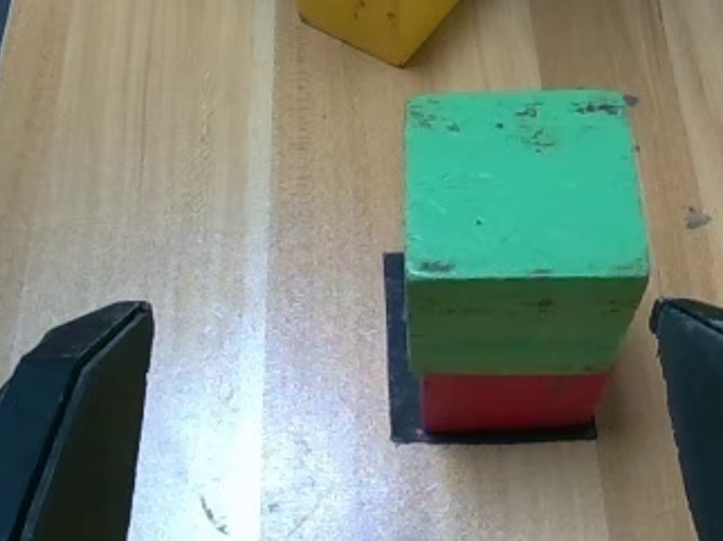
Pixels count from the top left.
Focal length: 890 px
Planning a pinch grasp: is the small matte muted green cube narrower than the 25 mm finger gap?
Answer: no
